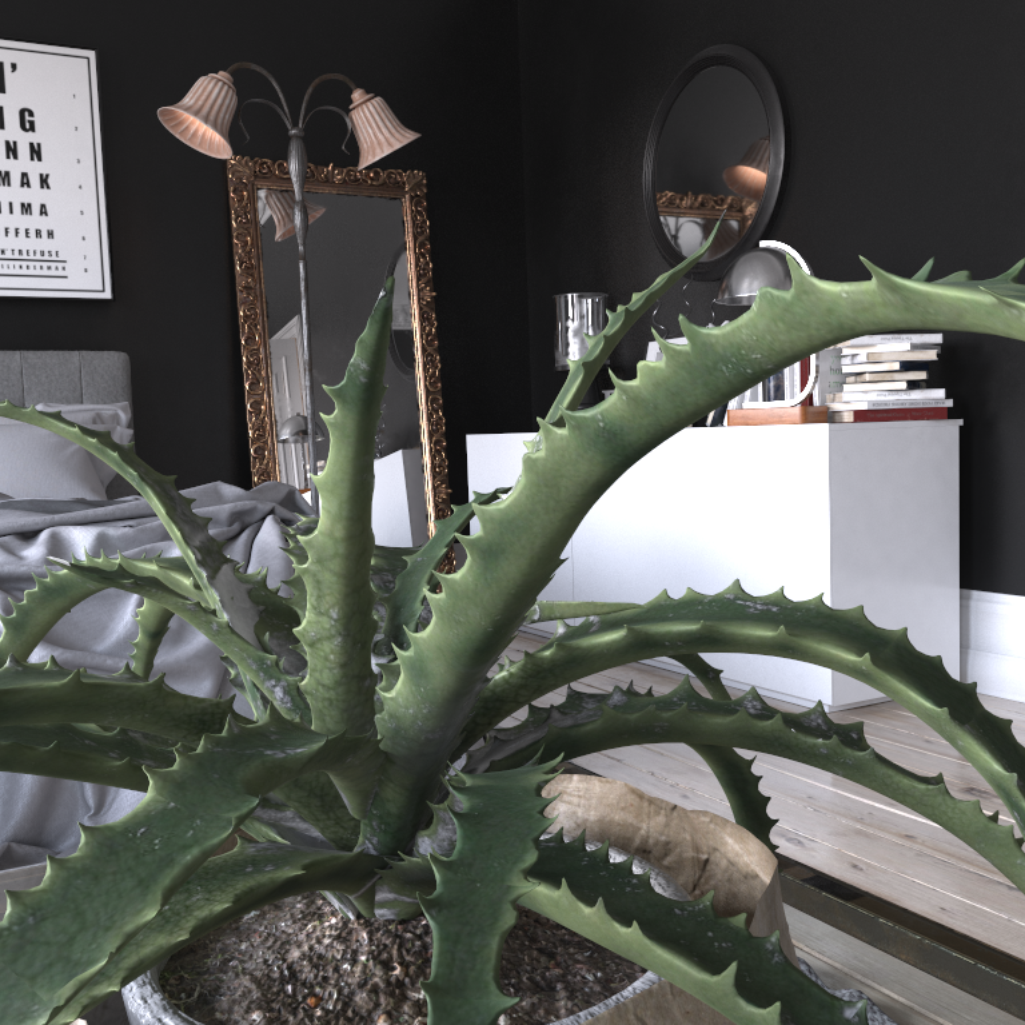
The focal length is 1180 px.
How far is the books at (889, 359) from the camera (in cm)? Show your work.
Endpoints: (840, 361), (938, 355)
Real span ≈ 31.2 cm
Apparent span = √((938 − 840)² + (361 − 355)²) = 98 px
Depth = focal length × real span ÷ apparent span = 1180 × 31.2 ÷ 98 = 375.7 cm
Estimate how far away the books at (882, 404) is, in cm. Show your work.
Endpoints: (827, 403), (951, 403)
Real span ≈ 39.5 cm
Apparent span = 951 − 827 = 124 px
Depth = focal length × real span ÷ apparent span = 1180 × 39.5 ÷ 124 = 375.9 cm
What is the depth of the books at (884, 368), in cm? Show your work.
Endpoints: (841, 368), (925, 364)
Real span ≈ 27.0 cm
Apparent span = √((925 − 841)² + (368 − 364)²) = 84 px
Depth = focal length × real span ÷ apparent span = 1180 × 27.0 ÷ 84 = 379.3 cm
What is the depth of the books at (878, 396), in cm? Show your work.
Endpoints: (826, 397), (945, 393)
Real span ≈ 38.1 cm
Apparent span = √((945 − 826)² + (397 − 393)²) = 119 px
Depth = focal length × real span ÷ apparent span = 1180 × 38.1 ÷ 119 = 377.8 cm
